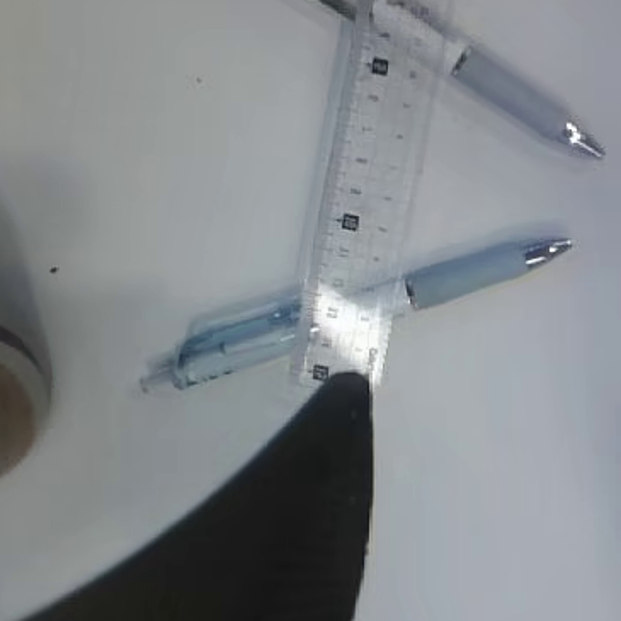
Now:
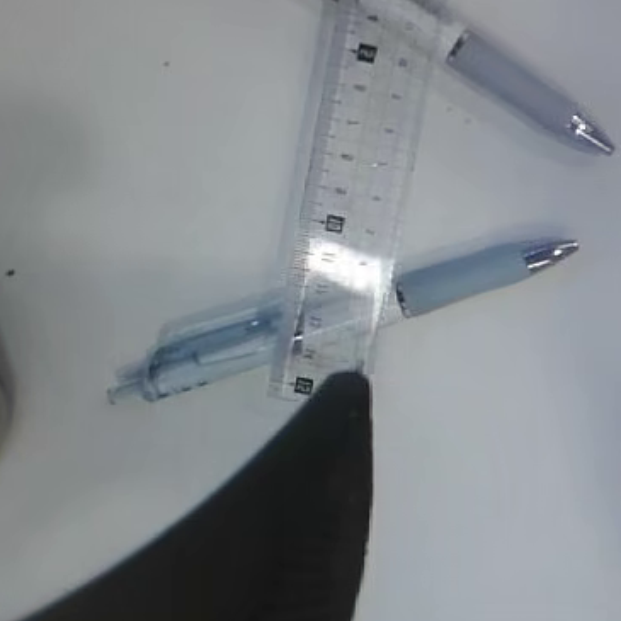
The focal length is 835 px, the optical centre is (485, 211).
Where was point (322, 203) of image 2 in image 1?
[339, 203]
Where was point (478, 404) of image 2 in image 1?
[482, 390]
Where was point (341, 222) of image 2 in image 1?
[355, 220]
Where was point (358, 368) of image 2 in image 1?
[370, 358]
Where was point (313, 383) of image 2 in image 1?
[329, 370]
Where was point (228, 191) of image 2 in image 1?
[253, 193]
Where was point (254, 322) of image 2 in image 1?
[276, 314]
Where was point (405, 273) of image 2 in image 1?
[414, 268]
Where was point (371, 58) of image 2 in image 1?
[384, 71]
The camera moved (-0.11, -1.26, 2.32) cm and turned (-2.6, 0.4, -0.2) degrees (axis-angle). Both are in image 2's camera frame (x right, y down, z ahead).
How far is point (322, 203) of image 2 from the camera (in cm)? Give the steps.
In image 1: (339, 203)
Lens distortion: small
Without the rotation = (339, 203) rotated by (2.6, -0.4, 0.2) degrees = (333, 165)
Disparity in y = 165 - 203 = -38 px
Pixels from centre = 165 - 211 = -46 px
Depth = (focal length * move down - pixels from centre * move ahead) / disparity = (835 * (-1.26) - (-46) * 2.32) / (-38) = (-1052.1 - (-106.72)) / (-38) = -945.38 / (-38) = 24.9 cm
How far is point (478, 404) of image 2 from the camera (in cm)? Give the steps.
In image 1: (482, 390)
Lens distortion: small
Without the rotation = (482, 390) rotated by (2.6, -0.4, 0.2) degrees = (476, 351)
Disparity in y = 351 - 404 = -53 px
Pixels from centre = 351 - 211 = 140 px
Depth = (focal length * move down - pixels from centre * move ahead) / disparity = (835 * (-1.26) - 140 * 2.32) / (-53) = (-1052.1 - 324.8) / (-53) = -1376.9 / (-53) = 26.0 cm
